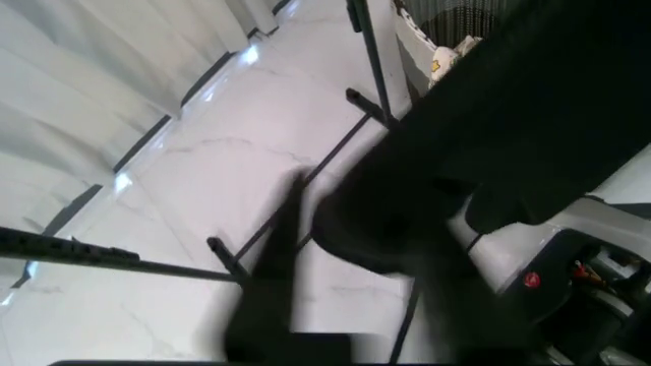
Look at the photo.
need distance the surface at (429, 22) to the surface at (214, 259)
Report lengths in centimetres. 105.4
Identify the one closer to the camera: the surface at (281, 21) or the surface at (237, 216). surface at (237, 216)
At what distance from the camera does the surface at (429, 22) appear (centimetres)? 104.0
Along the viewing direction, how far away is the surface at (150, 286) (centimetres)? 117.1
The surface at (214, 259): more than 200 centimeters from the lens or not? no
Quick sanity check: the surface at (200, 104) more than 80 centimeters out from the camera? yes
